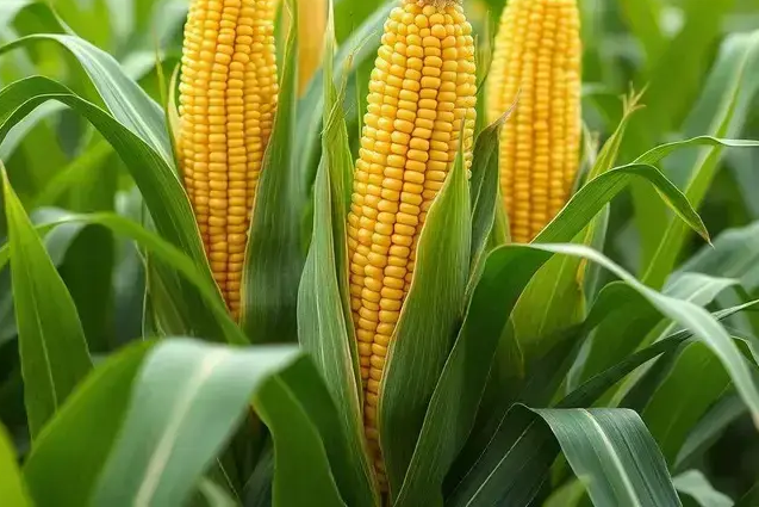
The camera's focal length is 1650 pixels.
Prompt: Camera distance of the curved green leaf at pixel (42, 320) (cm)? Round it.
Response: 67 centimetres

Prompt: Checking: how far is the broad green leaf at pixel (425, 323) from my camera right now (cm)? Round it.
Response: 67 centimetres

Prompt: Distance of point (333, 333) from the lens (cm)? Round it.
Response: 67 centimetres

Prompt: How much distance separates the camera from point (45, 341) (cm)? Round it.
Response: 67 centimetres

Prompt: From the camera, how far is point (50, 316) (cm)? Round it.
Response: 67 centimetres

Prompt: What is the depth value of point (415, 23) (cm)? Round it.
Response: 67 centimetres

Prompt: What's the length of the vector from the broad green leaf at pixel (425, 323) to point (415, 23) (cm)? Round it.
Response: 12 centimetres

